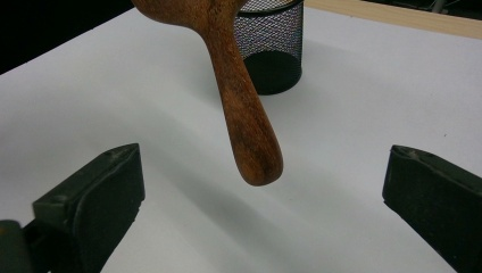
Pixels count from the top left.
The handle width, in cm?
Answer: Looks like 2.3 cm.
